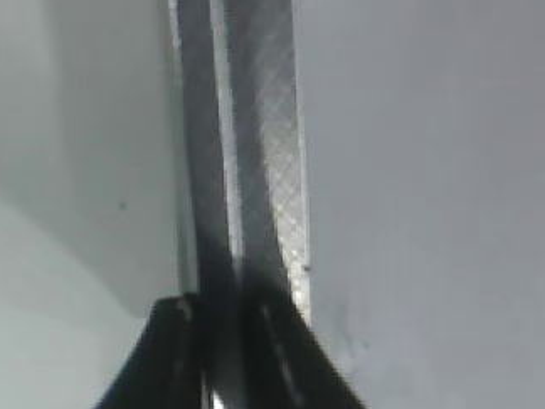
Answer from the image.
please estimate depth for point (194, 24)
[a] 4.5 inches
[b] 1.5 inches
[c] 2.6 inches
a
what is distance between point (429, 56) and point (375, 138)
0.6 inches
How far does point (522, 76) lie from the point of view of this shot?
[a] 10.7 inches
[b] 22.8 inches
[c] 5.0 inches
c
